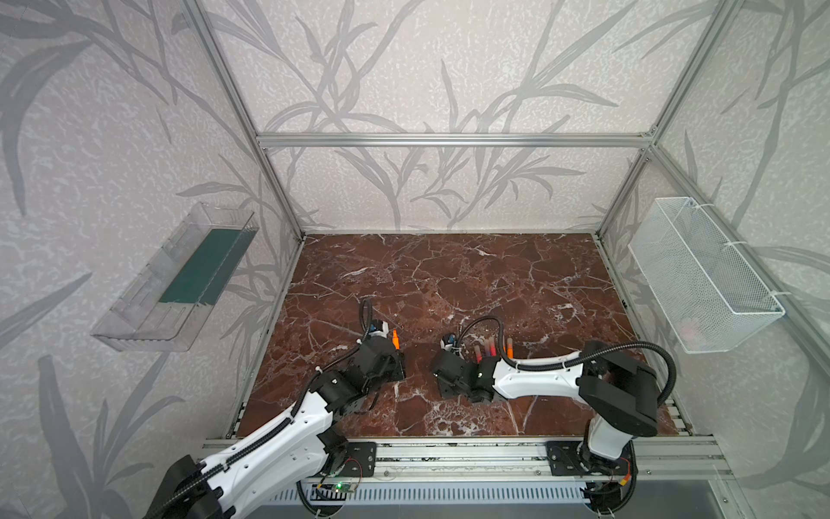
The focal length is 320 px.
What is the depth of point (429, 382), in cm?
87.2
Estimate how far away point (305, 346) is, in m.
0.943
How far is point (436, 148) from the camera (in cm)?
101.6
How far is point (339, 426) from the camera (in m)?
0.803
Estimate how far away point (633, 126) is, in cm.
95.8
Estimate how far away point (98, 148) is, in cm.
53.7
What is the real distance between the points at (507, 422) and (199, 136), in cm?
103.5
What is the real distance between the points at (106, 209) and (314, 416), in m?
0.504
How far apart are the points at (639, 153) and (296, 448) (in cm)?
121.9
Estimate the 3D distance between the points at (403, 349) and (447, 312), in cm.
17.9
